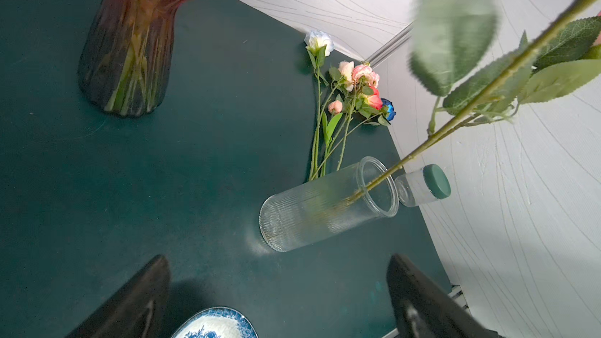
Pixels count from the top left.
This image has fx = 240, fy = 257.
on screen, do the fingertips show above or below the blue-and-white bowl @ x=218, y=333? Above.
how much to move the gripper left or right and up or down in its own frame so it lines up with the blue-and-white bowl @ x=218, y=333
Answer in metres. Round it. left by 0.07, down by 0.23
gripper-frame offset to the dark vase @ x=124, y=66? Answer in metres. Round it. left by 0.18, up by 0.03, forward by 0.22
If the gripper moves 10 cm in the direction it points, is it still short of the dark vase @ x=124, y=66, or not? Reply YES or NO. YES.
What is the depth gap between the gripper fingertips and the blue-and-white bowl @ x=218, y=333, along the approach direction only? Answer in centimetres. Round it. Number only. 9
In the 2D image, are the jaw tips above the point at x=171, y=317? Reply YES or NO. YES.
